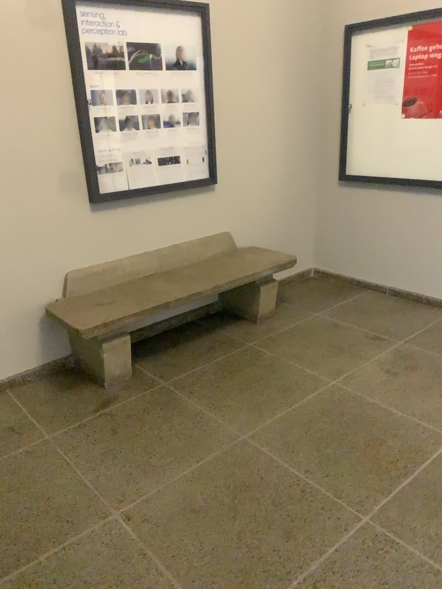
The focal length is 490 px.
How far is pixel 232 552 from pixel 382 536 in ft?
1.77

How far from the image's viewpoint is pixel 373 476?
2.03 m

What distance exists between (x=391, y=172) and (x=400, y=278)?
0.81m

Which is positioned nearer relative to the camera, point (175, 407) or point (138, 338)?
point (175, 407)

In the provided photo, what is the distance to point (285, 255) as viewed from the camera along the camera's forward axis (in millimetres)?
3773

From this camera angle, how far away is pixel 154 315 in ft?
9.28

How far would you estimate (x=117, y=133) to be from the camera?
2.96 metres

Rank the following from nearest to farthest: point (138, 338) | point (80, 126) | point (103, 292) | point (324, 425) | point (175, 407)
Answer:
point (324, 425)
point (175, 407)
point (80, 126)
point (103, 292)
point (138, 338)

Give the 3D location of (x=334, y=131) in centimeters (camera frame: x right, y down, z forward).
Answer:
(92, -127, 394)

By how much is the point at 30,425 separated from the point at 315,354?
5.55 ft

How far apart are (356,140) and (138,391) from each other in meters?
2.54

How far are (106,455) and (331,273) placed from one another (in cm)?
275

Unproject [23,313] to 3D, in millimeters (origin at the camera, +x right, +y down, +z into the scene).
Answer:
(-1148, 145, 2846)

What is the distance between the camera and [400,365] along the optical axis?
2854 millimetres

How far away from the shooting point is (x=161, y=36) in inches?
118

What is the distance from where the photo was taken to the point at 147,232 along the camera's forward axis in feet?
10.8

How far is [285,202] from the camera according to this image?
4.07 m

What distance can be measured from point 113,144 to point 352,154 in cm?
194

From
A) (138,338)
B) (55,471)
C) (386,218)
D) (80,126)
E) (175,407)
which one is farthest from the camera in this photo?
(386,218)

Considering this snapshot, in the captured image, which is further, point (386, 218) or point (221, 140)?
point (386, 218)

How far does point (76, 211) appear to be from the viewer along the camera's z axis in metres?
2.92

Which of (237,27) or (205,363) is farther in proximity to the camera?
(237,27)

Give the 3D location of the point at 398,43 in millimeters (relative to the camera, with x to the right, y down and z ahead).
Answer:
(1227, -1682, 3361)
